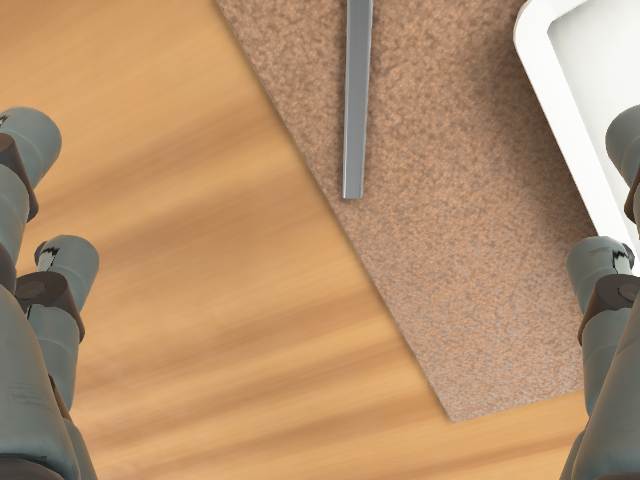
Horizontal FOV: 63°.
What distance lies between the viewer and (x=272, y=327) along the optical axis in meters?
0.45

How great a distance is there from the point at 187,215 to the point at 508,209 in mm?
233

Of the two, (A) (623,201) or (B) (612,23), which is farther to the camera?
(A) (623,201)

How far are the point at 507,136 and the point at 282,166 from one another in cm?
15.1

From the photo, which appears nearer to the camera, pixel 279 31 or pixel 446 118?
pixel 279 31

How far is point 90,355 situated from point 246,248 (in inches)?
7.72

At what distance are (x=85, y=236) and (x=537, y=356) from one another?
15.25 inches

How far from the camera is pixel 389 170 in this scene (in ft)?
1.16

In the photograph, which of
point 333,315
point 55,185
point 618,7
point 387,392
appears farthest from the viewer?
point 387,392

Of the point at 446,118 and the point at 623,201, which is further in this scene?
the point at 623,201

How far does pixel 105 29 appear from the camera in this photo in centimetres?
31.3

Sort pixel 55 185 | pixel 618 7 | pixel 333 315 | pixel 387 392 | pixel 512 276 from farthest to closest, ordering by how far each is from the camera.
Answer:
pixel 387 392
pixel 333 315
pixel 512 276
pixel 55 185
pixel 618 7

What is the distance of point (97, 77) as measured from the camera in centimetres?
33.0

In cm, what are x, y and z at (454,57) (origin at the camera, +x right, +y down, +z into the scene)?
(8.1, -10.9, 31.1)

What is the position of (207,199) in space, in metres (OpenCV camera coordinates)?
(-0.082, -0.029, 0.379)

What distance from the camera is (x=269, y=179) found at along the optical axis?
1.207ft

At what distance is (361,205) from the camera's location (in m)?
0.37

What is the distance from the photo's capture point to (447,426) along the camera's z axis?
1.705 ft

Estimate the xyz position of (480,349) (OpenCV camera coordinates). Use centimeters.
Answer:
(13.9, 9.5, 44.9)

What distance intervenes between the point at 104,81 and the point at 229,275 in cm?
16.9

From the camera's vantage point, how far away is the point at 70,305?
0.13m

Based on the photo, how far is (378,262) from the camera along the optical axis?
39.9cm

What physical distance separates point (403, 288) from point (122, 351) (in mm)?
260
